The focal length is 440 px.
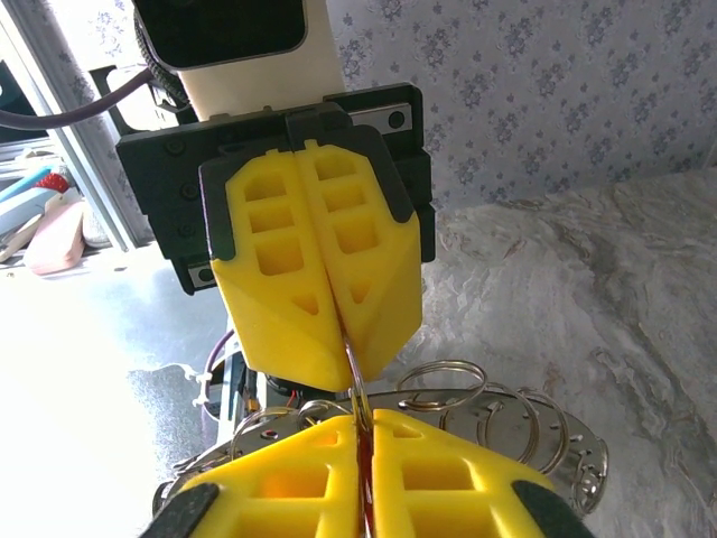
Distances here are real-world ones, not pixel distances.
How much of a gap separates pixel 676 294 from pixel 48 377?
0.743m

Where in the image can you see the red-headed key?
(364, 481)

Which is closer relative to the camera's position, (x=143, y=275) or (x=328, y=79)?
(x=328, y=79)

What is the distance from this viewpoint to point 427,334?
1.648ft

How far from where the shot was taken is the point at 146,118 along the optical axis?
397 mm

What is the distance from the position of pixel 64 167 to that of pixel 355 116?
90.7 centimetres

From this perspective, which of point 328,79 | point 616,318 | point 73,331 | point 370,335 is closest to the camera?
point 370,335

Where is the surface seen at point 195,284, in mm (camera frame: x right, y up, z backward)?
(-64, -6, -170)

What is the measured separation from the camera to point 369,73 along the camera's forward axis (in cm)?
59.0

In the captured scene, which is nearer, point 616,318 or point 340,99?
point 340,99

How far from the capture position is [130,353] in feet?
1.700

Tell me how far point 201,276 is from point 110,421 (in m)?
0.381

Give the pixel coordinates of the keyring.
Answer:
(354, 379)

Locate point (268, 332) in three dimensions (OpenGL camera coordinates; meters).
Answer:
(-0.020, -0.014, -0.098)

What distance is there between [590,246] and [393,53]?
1.221ft

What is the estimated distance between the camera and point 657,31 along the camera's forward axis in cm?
61.8

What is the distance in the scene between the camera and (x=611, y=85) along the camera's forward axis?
2.159ft

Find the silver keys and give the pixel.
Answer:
(527,432)

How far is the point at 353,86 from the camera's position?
0.596 m

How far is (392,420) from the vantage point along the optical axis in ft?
0.282
